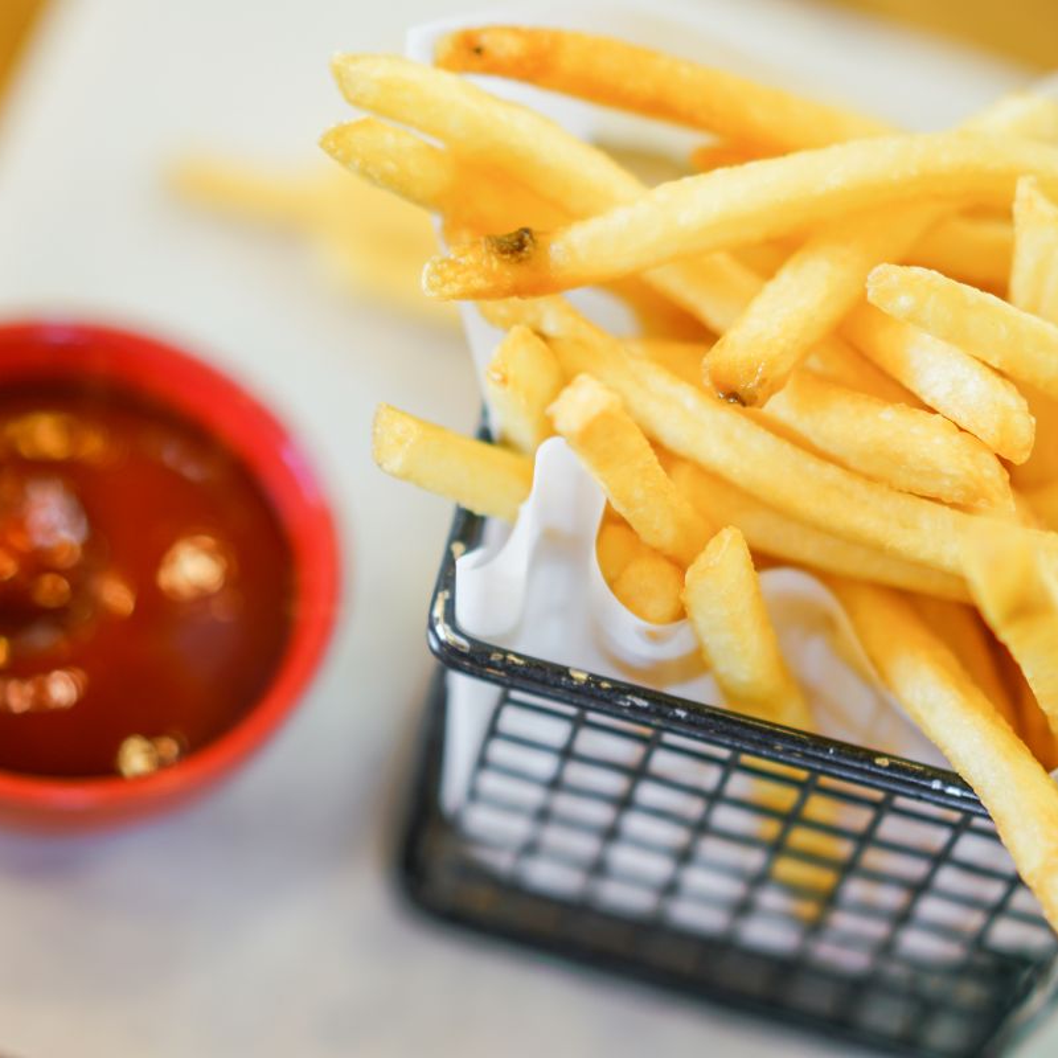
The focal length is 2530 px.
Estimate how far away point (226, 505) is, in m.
0.36
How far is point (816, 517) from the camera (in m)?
0.27
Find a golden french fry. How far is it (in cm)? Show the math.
Location: (651, 86)
Opposite edges: (445, 39), (889, 130)
Apparent size = √((889 − 445)² + (130 − 39)²) = 453 px
Actual size ≈ 5.1 cm
Distance from the camera = focal length × actual size / apparent size = 2530 × 5.1 / 453 = 28.5 cm
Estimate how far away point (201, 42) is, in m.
0.43
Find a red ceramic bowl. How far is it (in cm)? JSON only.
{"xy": [7, 365], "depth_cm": 35.6}
